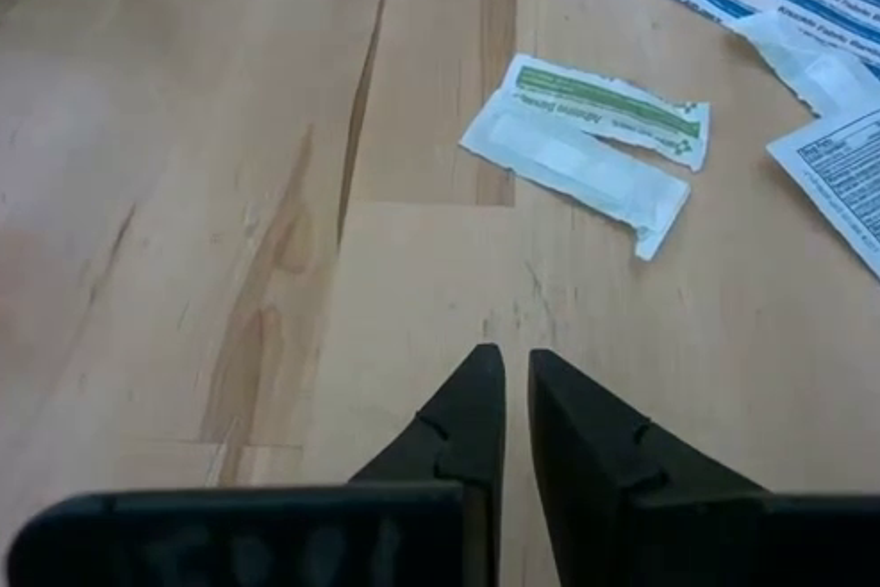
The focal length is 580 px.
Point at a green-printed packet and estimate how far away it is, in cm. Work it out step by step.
Location: (598, 104)
Endpoints: (509, 69), (706, 139)
Span in pixels = √((706 - 509)² + (139 - 69)²) = 209 px
True span ≈ 6.0 cm
Depth = focal length · true span / span in pixels = 580 · 6.0 / 209 = 16.7 cm
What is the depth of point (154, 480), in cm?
11.7
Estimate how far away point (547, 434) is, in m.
0.089
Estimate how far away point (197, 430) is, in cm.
12.2
